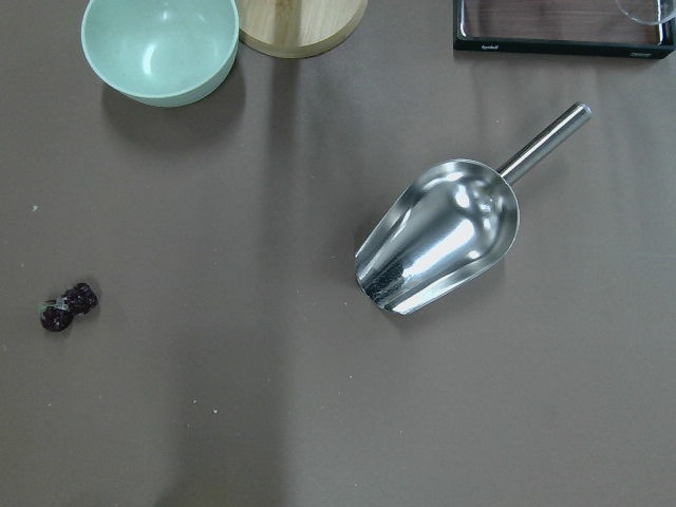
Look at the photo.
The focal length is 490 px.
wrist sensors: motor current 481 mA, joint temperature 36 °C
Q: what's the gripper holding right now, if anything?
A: nothing that can be seen
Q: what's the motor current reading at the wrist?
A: the motor current is 481 mA.
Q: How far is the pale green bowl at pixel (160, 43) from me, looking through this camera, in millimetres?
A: 466
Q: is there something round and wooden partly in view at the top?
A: yes, there is
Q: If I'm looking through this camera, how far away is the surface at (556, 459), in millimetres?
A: 410
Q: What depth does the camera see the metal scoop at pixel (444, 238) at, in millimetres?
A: 419
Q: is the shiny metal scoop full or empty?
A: empty
